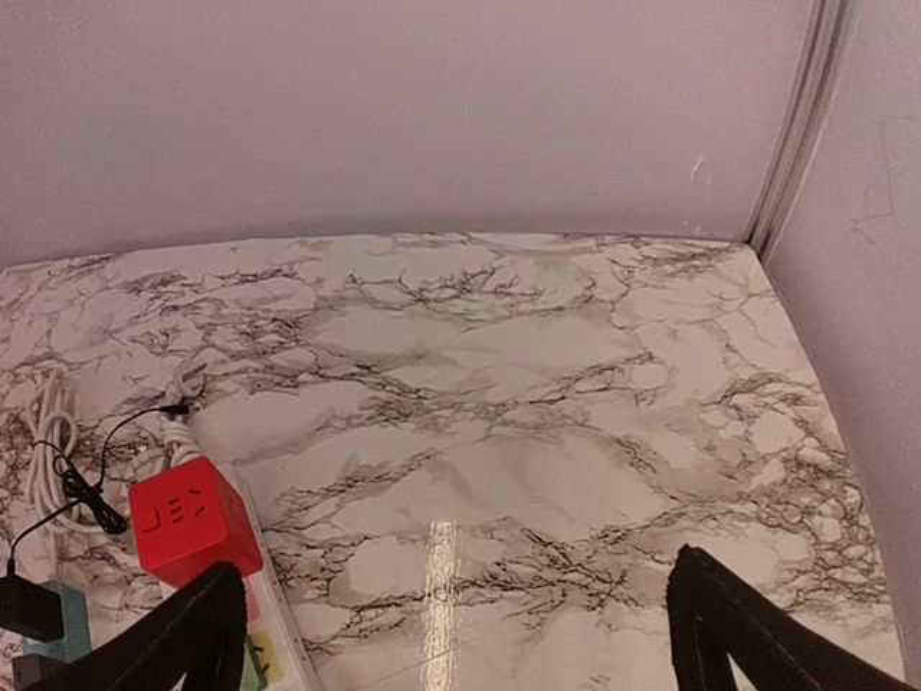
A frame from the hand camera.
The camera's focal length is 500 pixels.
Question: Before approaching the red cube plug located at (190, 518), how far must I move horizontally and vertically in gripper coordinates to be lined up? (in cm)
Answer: 14.5 left, 10.7 down

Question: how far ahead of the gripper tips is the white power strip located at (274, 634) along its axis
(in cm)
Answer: 8.7

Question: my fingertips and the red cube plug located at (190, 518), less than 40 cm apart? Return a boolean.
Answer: True

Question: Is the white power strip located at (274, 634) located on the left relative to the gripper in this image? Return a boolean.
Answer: True

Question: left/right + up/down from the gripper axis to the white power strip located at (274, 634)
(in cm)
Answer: 10.5 left, 17.9 down

